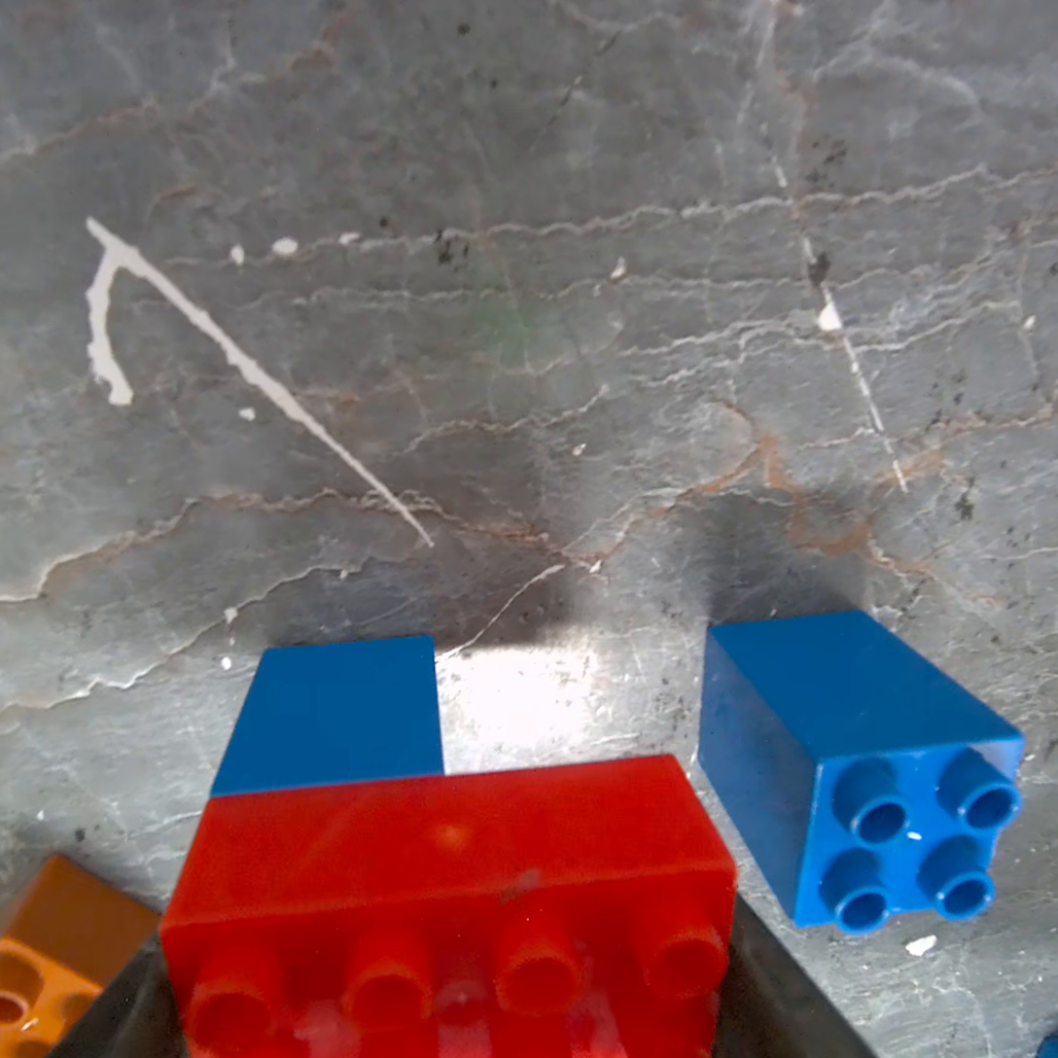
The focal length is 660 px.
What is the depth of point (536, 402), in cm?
11.0
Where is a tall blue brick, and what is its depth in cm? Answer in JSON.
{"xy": [836, 709], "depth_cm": 10.2}
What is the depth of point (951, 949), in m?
0.167
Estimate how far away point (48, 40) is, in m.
0.089
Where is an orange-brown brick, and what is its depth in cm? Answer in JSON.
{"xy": [38, 941], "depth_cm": 12.3}
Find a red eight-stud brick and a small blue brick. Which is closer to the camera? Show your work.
Red eight-stud brick: pixel (444, 859), depth ~ 7.3 cm
Small blue brick: pixel (338, 719), depth ~ 10.2 cm
Comparison: 7.3 < 10.2
Closer to the camera: red eight-stud brick
